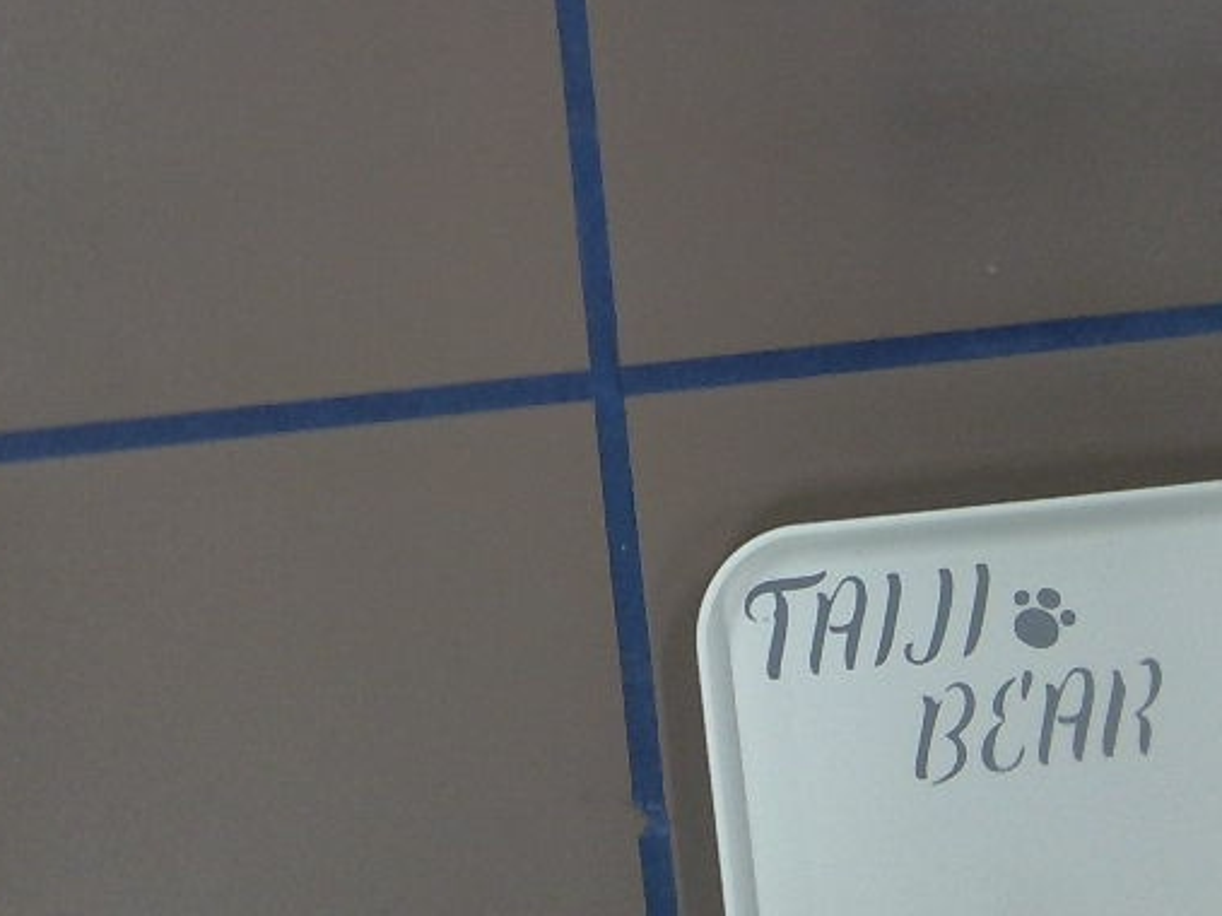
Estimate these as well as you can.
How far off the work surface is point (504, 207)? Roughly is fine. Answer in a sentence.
Its height is 0 millimeters.
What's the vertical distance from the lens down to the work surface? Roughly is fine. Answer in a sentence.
It's 363 millimeters up.
